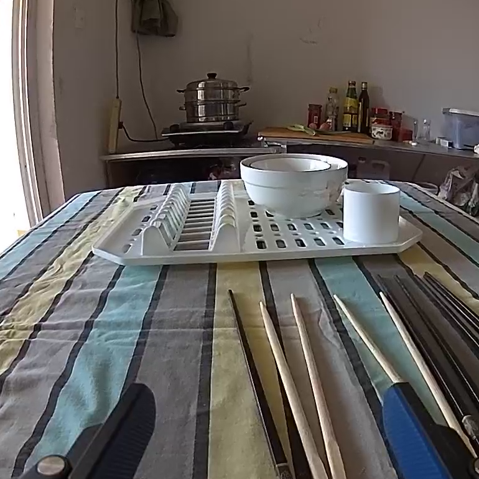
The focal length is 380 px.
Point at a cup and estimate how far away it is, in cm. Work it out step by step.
Position in the image: (371, 206)
Edge pixels: (343, 212), (399, 212)
Apparent size = 399 - 343 = 56 px
True size ≈ 6.4 cm
Depth = focal length · true size / apparent size = 380 · 6.4 / 56 = 43.4 cm
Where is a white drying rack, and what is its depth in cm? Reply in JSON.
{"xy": [146, 231], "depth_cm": 39.3}
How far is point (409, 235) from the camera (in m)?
0.435
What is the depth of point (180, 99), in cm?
171.7
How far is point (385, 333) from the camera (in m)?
0.288
